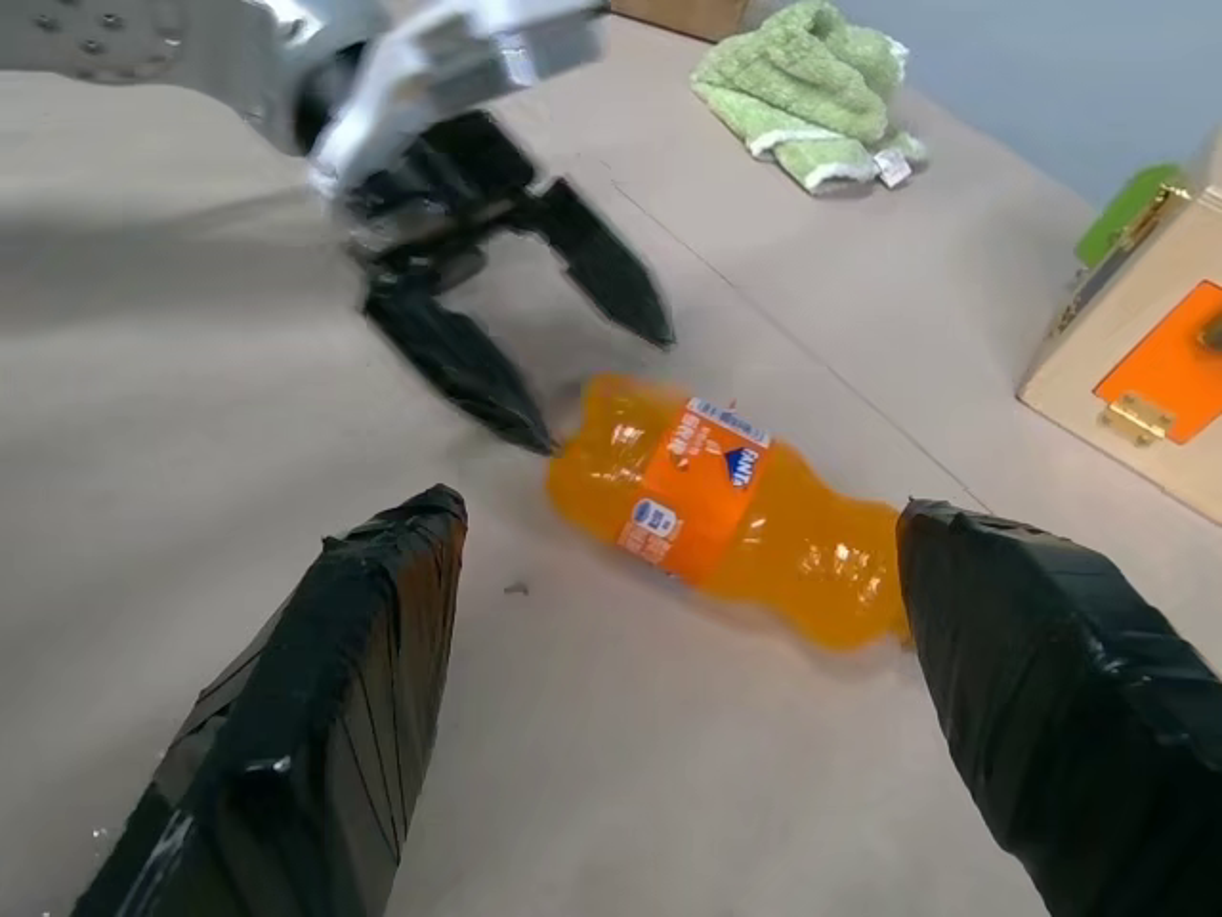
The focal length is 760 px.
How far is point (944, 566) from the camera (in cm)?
8.8
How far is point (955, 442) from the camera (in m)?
0.347
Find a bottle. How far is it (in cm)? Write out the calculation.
Position in the image: (663, 472)
Edges: (707, 592), (782, 444)
Size in the image = sqrt((782 - 707)**2 + (592 - 444)**2) = 166 px
True size ~ 5.5 cm
Distance = focal length * true size / size in the image = 760 * 5.5 / 166 = 25.2 cm
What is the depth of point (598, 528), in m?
0.248
